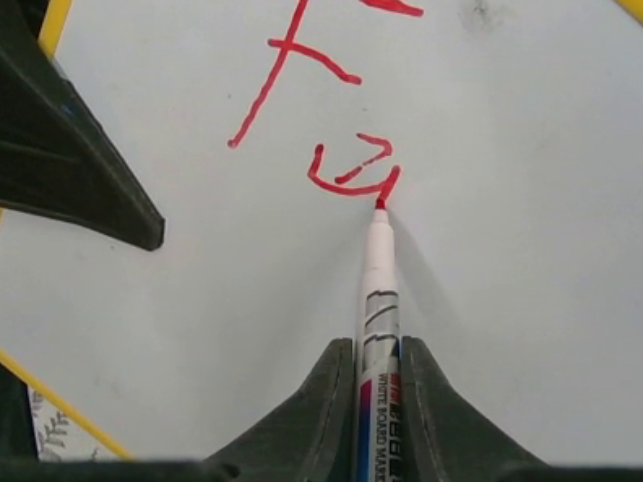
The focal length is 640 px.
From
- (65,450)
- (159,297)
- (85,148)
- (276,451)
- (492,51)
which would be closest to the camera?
(276,451)

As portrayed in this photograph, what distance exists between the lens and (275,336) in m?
0.222

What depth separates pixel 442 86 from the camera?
0.527ft

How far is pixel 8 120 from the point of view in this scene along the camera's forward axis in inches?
8.27

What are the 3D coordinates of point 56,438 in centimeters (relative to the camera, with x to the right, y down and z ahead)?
(-14.8, 11.1, 36.6)

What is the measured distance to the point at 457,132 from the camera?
0.164 metres

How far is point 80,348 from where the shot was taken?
27.0cm

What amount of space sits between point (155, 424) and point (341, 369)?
174 millimetres

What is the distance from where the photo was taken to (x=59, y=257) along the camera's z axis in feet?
0.823

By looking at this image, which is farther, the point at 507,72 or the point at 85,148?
the point at 85,148

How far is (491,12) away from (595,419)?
0.391 ft

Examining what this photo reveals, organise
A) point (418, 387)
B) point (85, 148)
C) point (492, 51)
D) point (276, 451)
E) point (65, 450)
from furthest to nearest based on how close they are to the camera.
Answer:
point (65, 450)
point (85, 148)
point (492, 51)
point (418, 387)
point (276, 451)

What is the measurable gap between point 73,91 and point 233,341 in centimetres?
9.7

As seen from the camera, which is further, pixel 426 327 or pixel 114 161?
pixel 114 161

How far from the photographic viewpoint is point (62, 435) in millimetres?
366

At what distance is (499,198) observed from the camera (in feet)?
0.545

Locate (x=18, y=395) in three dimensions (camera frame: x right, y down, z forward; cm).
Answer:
(-17.2, 8.9, 37.7)

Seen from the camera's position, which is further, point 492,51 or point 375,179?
point 375,179

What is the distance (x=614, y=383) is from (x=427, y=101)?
0.096 m

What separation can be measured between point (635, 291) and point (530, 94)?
0.059 meters

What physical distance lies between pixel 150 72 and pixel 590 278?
0.457ft

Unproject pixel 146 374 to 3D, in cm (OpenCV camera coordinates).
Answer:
(-6.9, 5.3, 26.0)

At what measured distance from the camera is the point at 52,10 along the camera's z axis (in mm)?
201
